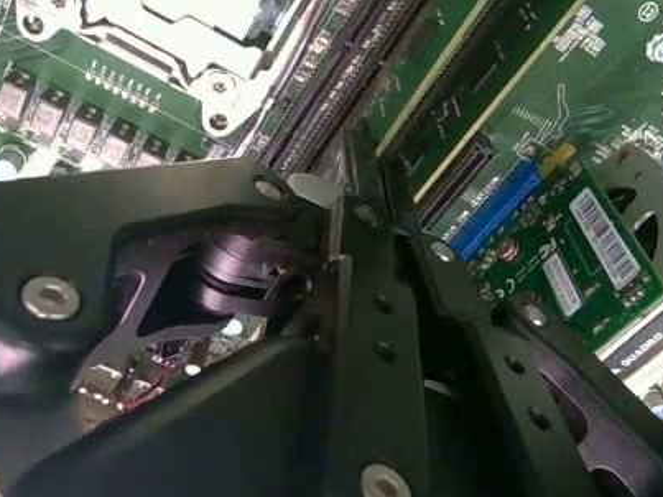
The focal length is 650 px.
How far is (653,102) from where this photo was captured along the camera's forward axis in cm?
18.4

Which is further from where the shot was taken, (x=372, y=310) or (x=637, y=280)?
(x=637, y=280)

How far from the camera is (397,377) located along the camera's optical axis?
0.276 feet

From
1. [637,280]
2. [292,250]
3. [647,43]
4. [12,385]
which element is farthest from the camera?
[647,43]

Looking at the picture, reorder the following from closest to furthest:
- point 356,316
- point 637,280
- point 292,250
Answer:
point 356,316 < point 292,250 < point 637,280

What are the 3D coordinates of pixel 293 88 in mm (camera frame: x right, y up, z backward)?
(-11, 45, -180)

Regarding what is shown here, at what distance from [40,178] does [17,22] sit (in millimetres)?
104

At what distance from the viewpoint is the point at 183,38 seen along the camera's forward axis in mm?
167

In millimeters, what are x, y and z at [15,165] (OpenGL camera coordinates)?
(-94, 25, -190)

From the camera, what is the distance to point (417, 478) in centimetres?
7.0

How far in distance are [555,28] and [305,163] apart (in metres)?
0.08

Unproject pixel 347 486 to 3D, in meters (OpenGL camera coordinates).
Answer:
(0.002, -0.023, -0.066)

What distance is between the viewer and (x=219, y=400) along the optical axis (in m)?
0.07

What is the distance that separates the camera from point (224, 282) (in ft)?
0.38

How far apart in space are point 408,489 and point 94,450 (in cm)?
3.2

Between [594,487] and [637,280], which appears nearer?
[594,487]

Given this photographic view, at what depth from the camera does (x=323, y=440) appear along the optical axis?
2.78 inches

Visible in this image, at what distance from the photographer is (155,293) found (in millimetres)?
104

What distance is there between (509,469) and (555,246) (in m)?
0.10

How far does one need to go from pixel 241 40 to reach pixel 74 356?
0.387ft

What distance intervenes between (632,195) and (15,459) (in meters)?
0.14

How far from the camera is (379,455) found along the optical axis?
71 millimetres

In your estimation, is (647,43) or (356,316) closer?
(356,316)
